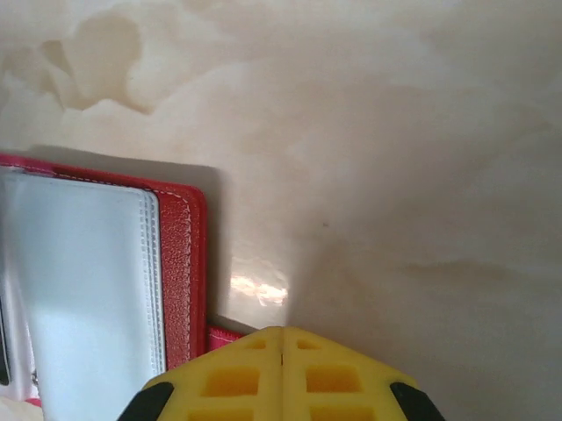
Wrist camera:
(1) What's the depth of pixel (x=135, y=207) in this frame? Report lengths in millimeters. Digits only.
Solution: 94
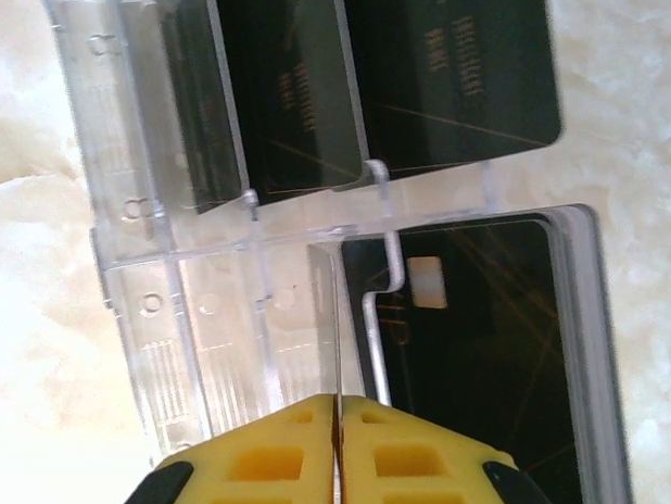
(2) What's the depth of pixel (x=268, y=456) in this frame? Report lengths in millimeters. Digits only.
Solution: 71
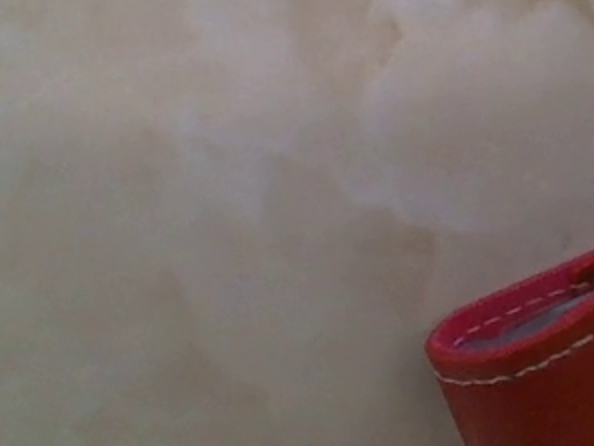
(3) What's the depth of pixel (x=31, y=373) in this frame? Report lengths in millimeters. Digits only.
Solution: 97
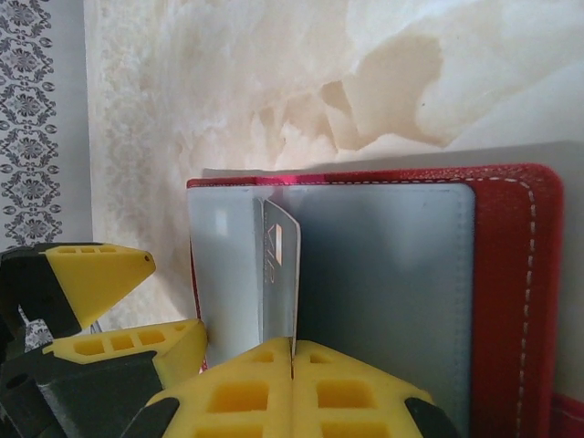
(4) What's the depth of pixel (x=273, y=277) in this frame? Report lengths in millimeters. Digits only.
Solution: 116
